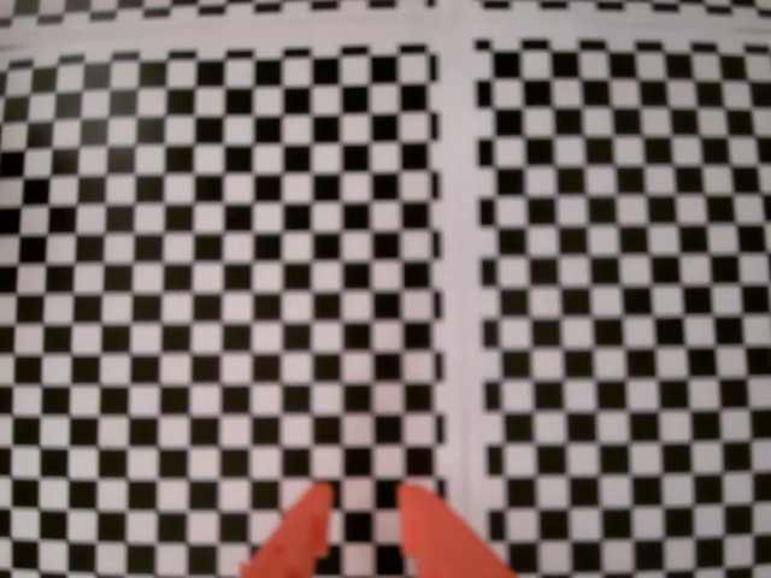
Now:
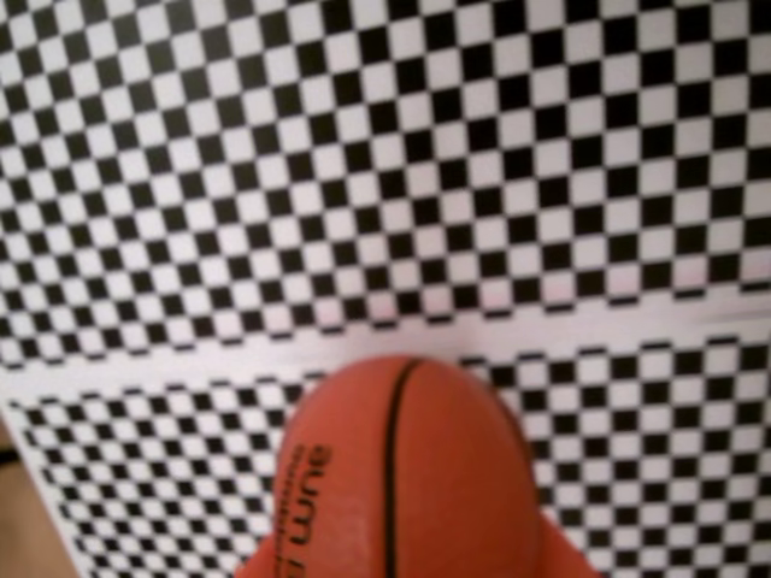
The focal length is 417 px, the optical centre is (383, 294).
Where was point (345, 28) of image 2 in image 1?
moved
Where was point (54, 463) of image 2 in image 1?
out of view
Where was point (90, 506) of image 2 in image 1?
out of view
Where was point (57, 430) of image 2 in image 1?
out of view
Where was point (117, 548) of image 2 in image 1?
out of view
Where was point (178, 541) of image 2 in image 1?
out of view
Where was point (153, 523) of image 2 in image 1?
out of view
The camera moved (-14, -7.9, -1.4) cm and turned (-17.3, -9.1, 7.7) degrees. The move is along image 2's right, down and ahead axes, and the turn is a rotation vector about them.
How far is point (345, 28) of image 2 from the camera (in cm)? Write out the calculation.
Match in image 1: it moved, so can't triangulate
Depth ~ 8.4 cm
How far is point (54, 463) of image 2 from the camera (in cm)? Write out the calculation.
Match in image 1: out of view, so can't triangulate
Depth ~ 12.2 cm
